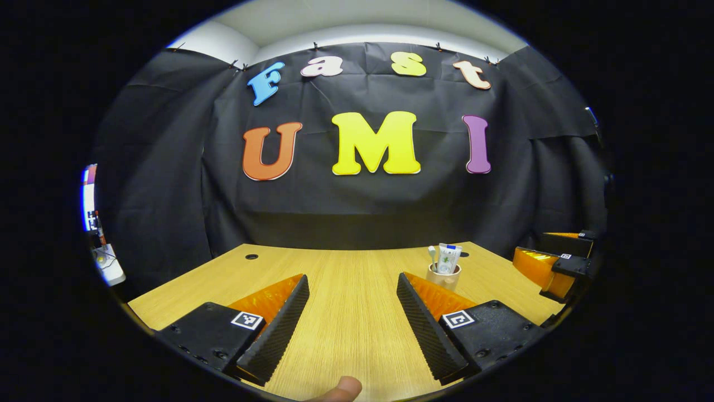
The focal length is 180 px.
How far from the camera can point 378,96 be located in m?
0.61

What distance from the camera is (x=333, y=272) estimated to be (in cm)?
49.7

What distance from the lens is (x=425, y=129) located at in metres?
0.59

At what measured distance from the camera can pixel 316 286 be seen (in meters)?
0.41

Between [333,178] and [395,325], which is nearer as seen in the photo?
[395,325]

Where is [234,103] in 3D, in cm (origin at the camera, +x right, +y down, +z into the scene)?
(-61.0, -57.8, 60.2)

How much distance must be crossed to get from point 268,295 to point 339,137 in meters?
0.64

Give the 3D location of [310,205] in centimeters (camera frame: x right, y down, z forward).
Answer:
(-16.4, 0.5, 64.2)

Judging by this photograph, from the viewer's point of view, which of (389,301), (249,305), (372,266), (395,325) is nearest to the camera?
(249,305)

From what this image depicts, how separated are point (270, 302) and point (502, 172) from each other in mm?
876

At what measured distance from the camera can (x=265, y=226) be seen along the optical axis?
0.65m

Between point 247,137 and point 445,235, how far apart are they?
953mm

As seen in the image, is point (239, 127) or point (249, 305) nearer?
point (249, 305)

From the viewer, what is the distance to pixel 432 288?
0.336 feet

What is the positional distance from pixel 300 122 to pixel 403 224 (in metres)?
0.61

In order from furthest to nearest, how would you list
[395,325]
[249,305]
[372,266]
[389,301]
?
1. [372,266]
2. [389,301]
3. [395,325]
4. [249,305]

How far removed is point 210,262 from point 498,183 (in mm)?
1191

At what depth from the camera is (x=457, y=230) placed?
617 mm

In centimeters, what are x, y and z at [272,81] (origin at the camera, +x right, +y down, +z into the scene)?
(-40.2, -67.4, 59.5)

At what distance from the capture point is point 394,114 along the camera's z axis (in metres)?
0.60

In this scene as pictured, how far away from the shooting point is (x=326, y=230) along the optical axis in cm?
64.4

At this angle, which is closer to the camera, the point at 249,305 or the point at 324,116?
the point at 249,305

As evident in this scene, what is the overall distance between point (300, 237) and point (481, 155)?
811 millimetres
